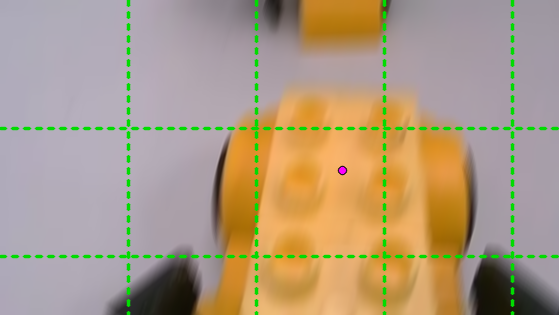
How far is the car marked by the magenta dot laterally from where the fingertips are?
Right 0.003 m
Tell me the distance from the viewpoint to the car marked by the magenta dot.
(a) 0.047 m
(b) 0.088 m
b
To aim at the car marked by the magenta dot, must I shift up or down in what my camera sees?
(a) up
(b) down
a
